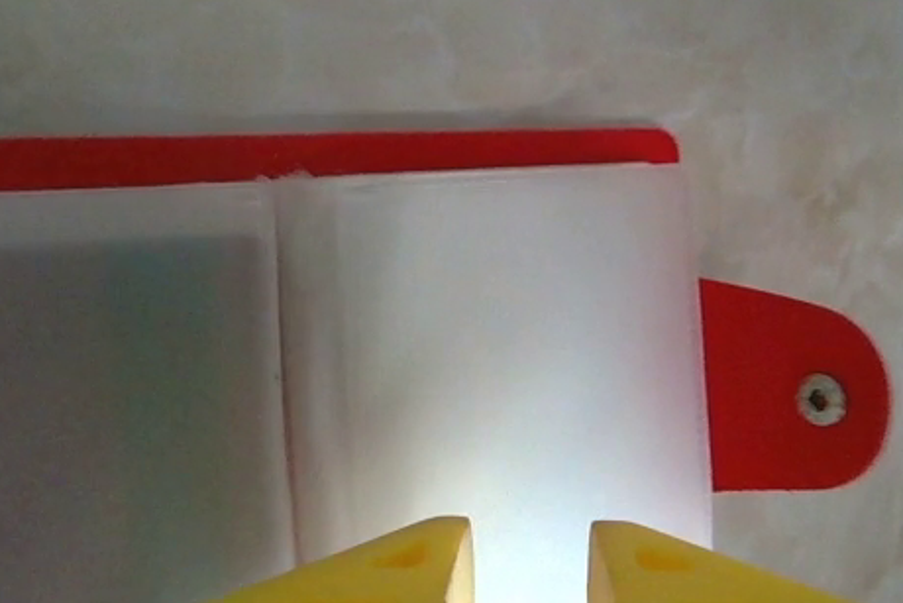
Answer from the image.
Is the grey shade at pixel column 87, row 427 inside 3 cm of the manipulator's finger tips? -> no
